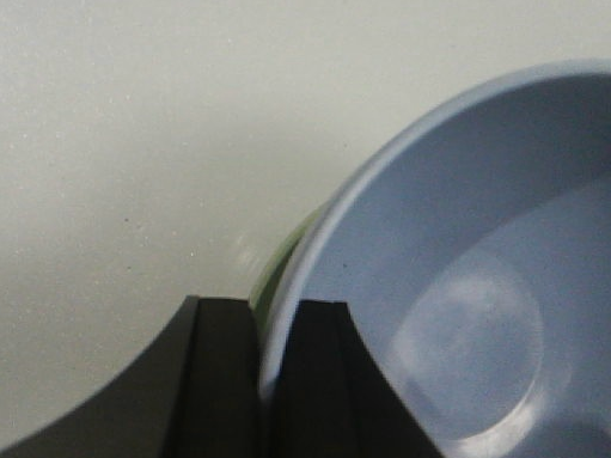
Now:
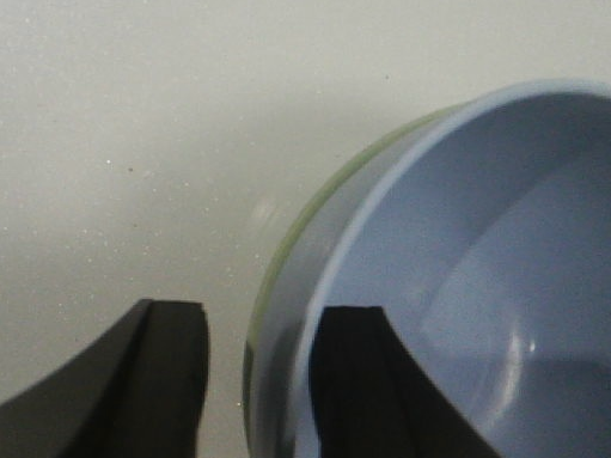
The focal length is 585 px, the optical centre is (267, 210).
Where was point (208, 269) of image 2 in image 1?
hidden
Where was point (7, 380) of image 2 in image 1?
[5, 406]
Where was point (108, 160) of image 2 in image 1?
[103, 213]
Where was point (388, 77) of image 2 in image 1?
[342, 146]
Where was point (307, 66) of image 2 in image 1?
[275, 136]
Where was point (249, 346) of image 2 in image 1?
hidden
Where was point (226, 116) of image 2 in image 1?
[205, 177]
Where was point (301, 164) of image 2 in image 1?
[269, 218]
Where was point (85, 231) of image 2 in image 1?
[80, 273]
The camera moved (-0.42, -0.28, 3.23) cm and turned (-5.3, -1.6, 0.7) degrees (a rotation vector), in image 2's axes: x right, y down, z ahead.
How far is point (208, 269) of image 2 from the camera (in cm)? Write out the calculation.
Same point in image 1: hidden, so can't triangulate
Depth ≈ 19.3 cm
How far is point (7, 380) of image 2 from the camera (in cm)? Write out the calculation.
Same point in image 1: (5, 406)
Lens distortion: small
Without the rotation = (5, 406) rotated by (5.3, 1.6, -0.7) degrees = (33, 348)
Disparity in y = 348 − 380 = -32 px
Pixels from centre = 348 − 210 = 138 px
Depth = (focal length × move down − pixels from centre × move ahead) / disparity = (585 × (-0.28) − 138 × 3.23) / (-32) = (-163.8 − 445.74) / (-32) = -609.54 / (-32) = 19.0 cm
